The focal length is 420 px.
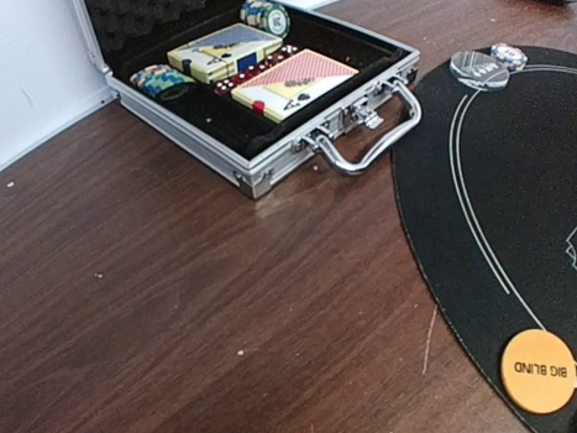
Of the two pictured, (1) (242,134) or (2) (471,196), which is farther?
(1) (242,134)

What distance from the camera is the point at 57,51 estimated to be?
33.8 centimetres

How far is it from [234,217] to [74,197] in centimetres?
13.5

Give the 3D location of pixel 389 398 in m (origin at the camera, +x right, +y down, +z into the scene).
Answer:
(0.053, 0.092, 0.194)

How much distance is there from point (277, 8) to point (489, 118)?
237mm

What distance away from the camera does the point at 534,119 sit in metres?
0.328

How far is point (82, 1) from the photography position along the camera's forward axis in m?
0.287

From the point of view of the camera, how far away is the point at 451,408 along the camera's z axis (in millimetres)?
187

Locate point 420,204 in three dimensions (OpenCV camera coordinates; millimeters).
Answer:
(89, -9, 271)

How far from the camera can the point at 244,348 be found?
216 mm

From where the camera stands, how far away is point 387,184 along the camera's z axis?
28.5cm

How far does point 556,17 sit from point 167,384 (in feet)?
2.218

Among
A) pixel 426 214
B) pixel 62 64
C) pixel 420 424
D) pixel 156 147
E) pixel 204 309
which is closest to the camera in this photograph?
pixel 420 424

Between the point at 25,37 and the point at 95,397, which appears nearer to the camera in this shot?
the point at 95,397

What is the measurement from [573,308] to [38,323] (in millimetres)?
341

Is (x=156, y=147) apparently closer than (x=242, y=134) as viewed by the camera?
No

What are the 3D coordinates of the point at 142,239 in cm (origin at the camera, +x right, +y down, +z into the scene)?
(-9.8, 1.5, 26.8)

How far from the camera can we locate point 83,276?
0.824 feet

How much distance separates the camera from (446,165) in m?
0.293

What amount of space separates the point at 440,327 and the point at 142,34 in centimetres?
36.4

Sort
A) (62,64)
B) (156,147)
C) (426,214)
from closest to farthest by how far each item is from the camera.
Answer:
(426,214) → (156,147) → (62,64)

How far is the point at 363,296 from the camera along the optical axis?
9.16 inches

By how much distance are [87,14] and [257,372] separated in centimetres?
31.1
